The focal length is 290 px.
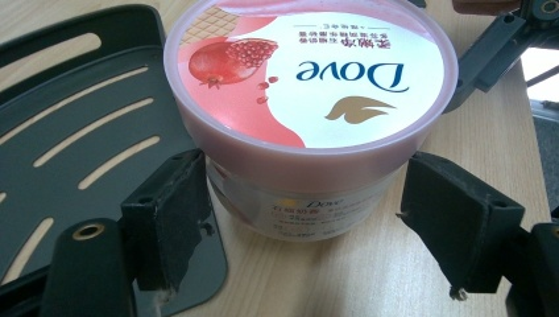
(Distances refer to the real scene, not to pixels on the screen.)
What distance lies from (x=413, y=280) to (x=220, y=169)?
11.6 cm

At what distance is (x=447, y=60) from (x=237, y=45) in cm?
6.1

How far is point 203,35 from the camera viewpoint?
0.283ft

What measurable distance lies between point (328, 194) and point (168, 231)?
4.2 centimetres

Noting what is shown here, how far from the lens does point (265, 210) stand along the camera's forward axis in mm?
91

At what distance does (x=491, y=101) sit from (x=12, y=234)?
0.324 metres

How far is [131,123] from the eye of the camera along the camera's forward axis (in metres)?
0.203

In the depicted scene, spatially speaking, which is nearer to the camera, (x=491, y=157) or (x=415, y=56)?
(x=415, y=56)

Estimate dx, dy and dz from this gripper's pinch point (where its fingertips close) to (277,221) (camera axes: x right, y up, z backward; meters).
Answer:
(-0.010, -0.013, 0.019)

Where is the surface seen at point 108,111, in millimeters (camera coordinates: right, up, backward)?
(-126, 35, -210)

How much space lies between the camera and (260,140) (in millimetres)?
67

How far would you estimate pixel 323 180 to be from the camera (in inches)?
2.84

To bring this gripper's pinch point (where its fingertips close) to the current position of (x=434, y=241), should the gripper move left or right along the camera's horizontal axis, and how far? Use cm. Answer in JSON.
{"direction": "right", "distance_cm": 3.2}

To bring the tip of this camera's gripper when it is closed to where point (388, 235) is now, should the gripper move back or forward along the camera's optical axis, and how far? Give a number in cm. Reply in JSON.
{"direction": "forward", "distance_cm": 4.2}

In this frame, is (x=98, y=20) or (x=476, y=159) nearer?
(x=476, y=159)

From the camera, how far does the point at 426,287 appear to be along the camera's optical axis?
0.460ft

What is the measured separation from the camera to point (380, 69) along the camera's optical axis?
8.0 centimetres

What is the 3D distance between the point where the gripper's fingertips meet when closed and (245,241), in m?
0.062

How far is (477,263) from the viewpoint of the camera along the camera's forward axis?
0.065m

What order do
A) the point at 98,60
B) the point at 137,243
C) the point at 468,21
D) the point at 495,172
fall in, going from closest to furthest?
the point at 137,243 → the point at 495,172 → the point at 98,60 → the point at 468,21

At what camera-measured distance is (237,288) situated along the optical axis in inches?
5.57

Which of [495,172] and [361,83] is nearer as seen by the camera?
[361,83]

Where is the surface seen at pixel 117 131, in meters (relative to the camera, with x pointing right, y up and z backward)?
(-0.113, 0.019, -0.199)

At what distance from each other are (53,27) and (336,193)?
0.242 metres

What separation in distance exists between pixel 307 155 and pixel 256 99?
0.82 inches

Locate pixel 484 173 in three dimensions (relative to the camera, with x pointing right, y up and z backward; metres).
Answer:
(0.127, -0.009, -0.177)

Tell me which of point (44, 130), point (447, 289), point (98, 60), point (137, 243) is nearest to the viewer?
point (137, 243)
